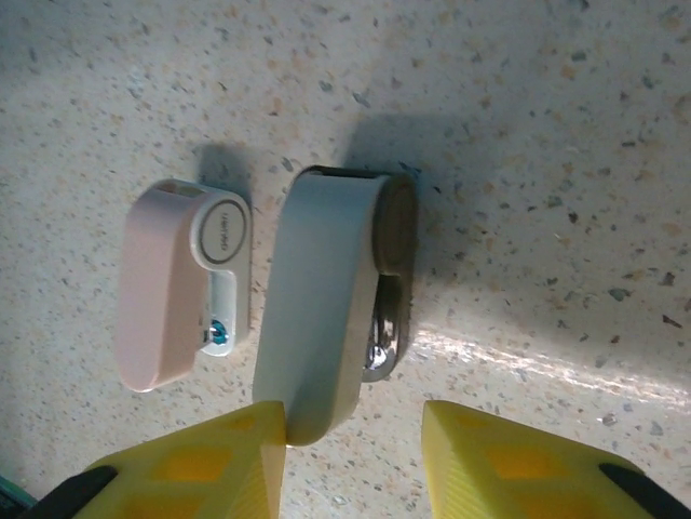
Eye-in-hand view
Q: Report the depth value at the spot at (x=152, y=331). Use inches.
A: About 5 in from the camera.
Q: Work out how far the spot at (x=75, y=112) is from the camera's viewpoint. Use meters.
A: Around 0.18 m.
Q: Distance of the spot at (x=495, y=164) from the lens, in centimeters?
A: The depth is 10 cm.
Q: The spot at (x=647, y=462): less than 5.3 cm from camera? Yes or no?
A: no
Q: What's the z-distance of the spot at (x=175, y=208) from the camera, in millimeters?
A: It's 124 mm away.
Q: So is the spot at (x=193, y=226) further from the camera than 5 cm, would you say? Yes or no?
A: yes
